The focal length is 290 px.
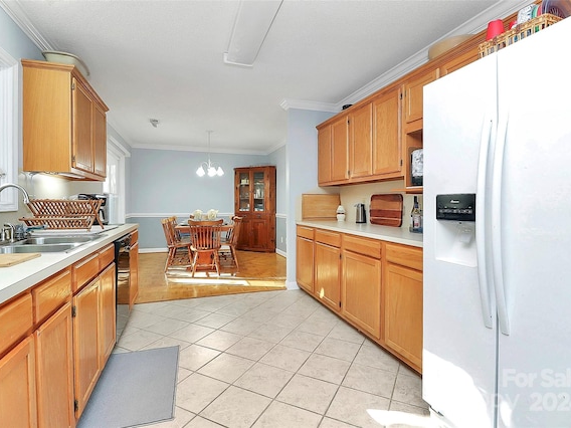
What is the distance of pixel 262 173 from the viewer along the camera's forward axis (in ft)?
22.5

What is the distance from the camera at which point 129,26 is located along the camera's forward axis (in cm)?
222

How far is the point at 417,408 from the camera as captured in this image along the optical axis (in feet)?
5.34

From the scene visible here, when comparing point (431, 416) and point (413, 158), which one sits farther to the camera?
point (413, 158)

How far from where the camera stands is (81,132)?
2402mm

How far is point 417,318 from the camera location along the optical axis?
1.85 m

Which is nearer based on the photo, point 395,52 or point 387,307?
point 387,307

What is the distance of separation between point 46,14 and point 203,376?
8.95 ft

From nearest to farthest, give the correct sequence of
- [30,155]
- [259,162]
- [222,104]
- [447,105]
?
[447,105] < [30,155] < [222,104] < [259,162]

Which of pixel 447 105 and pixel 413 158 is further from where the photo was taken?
pixel 413 158

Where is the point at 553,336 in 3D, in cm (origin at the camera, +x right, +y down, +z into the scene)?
(89, 40, 98)

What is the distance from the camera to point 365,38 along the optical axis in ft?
7.83

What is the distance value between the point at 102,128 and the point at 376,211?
3029mm

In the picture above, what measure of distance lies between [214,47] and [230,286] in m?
2.83

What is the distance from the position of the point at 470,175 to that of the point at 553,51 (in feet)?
1.57

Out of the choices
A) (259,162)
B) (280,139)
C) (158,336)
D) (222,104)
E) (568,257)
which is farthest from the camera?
(259,162)

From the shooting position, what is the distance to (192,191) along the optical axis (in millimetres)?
6973

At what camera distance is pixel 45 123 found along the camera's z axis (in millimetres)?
2156

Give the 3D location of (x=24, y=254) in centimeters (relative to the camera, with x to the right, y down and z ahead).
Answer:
(-111, 17, 125)

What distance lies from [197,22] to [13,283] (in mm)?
2083

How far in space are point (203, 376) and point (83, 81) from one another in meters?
2.48

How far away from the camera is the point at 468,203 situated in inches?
49.6

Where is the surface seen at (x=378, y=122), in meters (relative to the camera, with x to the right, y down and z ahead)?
(0.87, -0.86, 2.76)
